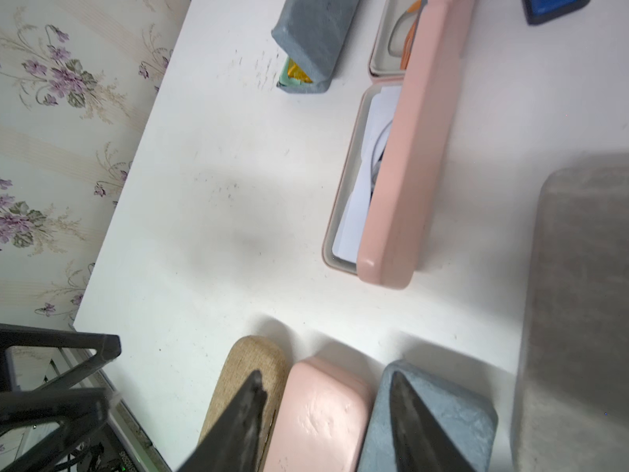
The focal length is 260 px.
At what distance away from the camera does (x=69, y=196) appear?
47.4 cm

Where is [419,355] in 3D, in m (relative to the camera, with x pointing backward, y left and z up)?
(-0.192, -0.077, -0.081)

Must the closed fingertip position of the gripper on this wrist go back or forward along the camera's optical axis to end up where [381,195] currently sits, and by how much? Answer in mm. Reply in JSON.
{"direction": "forward", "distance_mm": 53}

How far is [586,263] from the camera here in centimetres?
13.3

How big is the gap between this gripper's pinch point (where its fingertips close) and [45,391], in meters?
0.123

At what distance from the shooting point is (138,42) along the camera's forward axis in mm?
500

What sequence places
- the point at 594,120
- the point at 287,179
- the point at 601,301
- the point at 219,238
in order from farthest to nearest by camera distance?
the point at 219,238 → the point at 287,179 → the point at 594,120 → the point at 601,301

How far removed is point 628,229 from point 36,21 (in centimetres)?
70.3

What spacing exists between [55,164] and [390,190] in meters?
0.578

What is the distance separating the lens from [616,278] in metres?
0.126

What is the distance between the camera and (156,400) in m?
0.328

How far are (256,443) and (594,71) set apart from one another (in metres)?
0.278

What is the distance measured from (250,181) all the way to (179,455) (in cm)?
29.3

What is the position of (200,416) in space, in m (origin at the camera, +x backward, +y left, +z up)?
(-0.286, 0.122, -0.180)

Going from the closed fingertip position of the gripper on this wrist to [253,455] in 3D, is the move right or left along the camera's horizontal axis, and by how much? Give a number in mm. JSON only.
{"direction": "left", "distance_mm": 21}

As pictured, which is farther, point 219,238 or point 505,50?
point 219,238

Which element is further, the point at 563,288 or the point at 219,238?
the point at 219,238

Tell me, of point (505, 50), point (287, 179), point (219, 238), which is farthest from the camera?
point (219, 238)

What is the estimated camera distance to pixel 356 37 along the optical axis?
0.278 m

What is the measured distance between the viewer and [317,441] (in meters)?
0.185

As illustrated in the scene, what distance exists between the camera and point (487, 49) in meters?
0.210

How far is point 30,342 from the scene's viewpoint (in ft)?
0.612

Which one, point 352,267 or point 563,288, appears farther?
point 352,267

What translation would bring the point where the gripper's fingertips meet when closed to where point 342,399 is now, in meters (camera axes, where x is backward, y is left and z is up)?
(-0.087, -0.017, -0.055)

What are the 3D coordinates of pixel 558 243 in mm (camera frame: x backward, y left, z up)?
(-140, -131, -4)

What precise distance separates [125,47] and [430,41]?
0.575 m

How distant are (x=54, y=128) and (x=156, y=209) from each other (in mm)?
225
